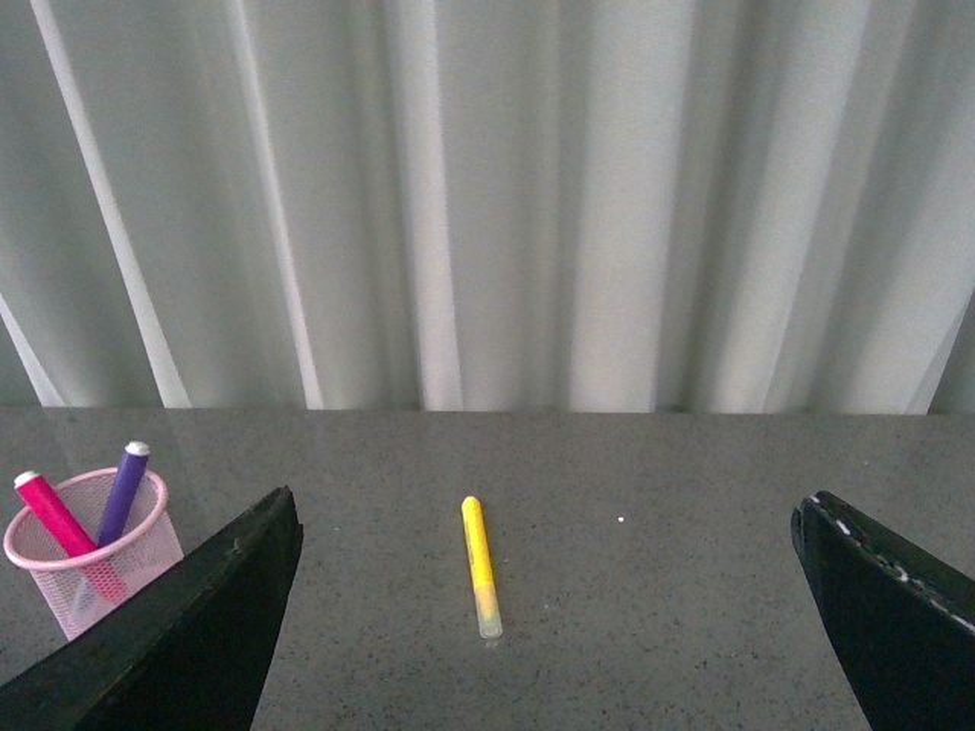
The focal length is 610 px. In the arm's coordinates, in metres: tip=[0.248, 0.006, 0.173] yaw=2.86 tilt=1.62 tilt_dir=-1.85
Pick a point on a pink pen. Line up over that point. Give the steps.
Pink pen: at (32, 486)
Going straight down, the gripper lands: below the picture
Error right in the picture ≈ -0.304 m
Error up in the picture ≈ 0.226 m
Picture right, in the arm's axes = (cos(yaw), sin(yaw)) = (cos(2.86), sin(2.86)) = (-0.961, 0.278)
Picture up, in the arm's axes = (-sin(yaw), cos(yaw)) = (-0.278, -0.961)
Move = error right * picture right + error up * picture up = -0.304 * (-0.961, 0.278) + 0.226 * (-0.278, -0.961) = (0.229, -0.302) m
Target = tip + move = (0.248, 0.006) + (0.229, -0.302) = (0.477, -0.296) m
Distance to move = sqrt(0.229^2 + (-0.302)^2) = 0.379 m
Lined up to begin with (within 0.02 m)? 0.379 >= 0.02, so no
